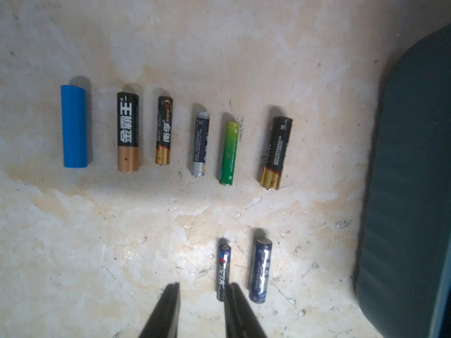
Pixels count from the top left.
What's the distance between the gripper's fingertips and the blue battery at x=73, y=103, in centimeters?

About 13.2 centimeters.

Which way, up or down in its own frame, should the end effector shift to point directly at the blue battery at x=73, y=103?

Up.

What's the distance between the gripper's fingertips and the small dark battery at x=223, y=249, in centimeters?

About 6.2 centimeters.

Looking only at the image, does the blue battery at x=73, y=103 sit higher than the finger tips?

Yes.

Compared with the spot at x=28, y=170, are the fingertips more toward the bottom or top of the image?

Bottom.

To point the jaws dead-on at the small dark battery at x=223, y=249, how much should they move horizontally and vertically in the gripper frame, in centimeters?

1.2 centimeters to the right, 2.8 centimeters down.

